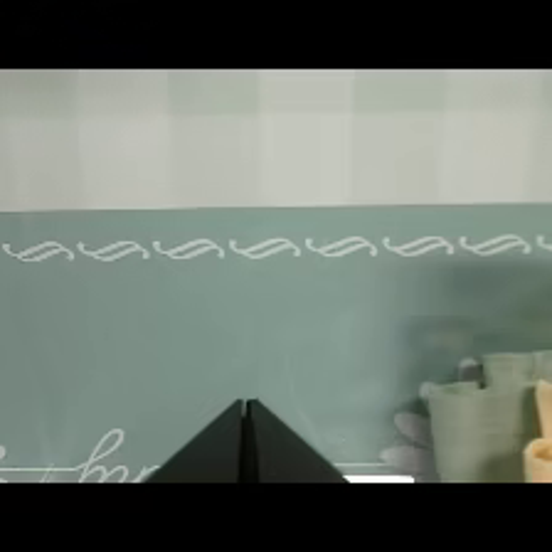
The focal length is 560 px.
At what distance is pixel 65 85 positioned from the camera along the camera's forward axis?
0.861 feet

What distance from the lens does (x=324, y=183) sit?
0.275 metres

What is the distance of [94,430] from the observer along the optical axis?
311mm

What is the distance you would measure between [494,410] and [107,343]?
19.3cm

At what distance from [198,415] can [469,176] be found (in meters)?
0.185

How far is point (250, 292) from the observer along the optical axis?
291 mm

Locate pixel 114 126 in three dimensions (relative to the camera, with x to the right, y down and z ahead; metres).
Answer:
(-0.059, -0.085, 0.268)

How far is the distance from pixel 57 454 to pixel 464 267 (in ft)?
0.788

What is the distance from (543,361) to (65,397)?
0.245 metres

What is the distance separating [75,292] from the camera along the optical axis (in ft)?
0.952

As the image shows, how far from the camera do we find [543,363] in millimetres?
272

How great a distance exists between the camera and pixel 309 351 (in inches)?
11.78

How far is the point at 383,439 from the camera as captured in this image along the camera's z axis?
0.313 metres

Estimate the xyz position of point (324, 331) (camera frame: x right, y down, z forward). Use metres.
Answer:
(0.044, 0.013, 0.296)

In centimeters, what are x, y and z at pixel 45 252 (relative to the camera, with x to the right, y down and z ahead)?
(-9.8, -2.7, 28.5)

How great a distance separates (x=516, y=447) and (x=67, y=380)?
22.7 cm

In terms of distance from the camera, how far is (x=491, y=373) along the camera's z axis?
0.886ft

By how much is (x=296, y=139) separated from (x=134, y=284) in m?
0.108
